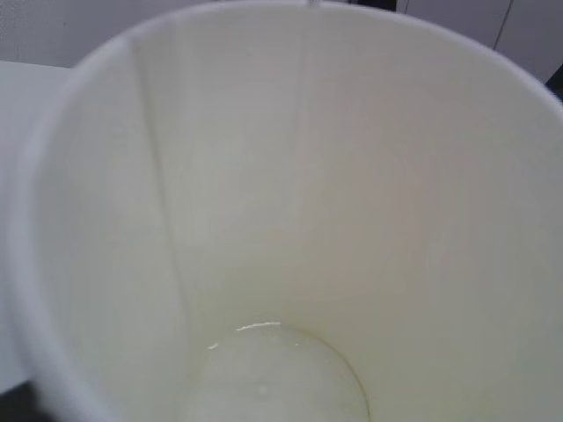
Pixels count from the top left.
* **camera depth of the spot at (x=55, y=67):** 55 cm
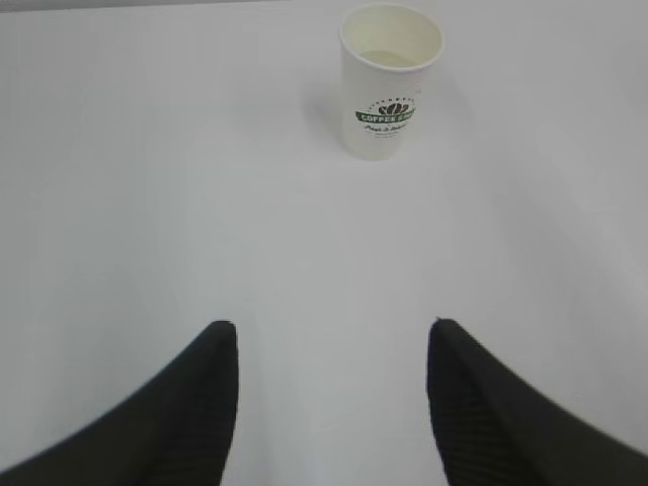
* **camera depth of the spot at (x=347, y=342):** 37 cm
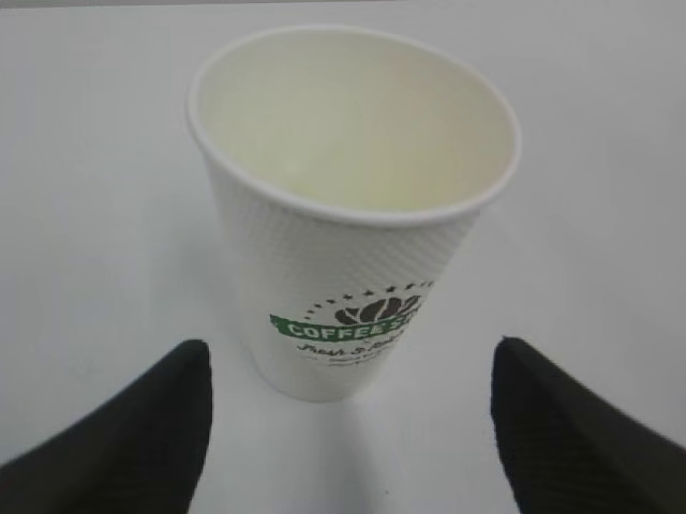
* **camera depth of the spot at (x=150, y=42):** 38 cm
